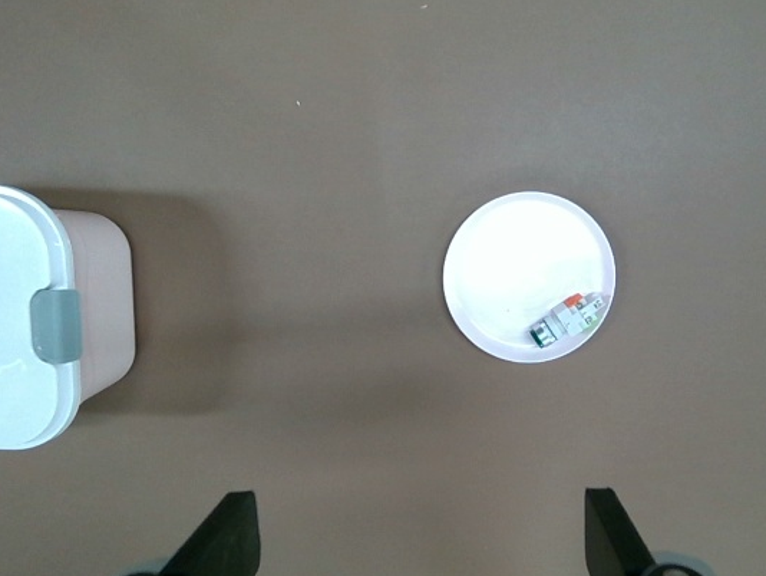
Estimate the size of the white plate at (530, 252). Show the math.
Actual size ≈ 18.5 cm
Edge pixels: (443, 277), (614, 277)
Apparent size = 614 − 443 = 171 px
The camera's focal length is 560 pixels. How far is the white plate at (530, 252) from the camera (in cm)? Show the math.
Depth = focal length × actual size ÷ apparent size = 560 × 18.5 ÷ 171 = 60.6 cm
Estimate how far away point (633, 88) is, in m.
0.582
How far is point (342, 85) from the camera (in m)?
0.593
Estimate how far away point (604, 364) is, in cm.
62.5
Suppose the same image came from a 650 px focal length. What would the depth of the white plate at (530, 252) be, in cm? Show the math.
Depth = focal length × actual size ÷ apparent size = 650 × 18.5 ÷ 171 = 70.3 cm
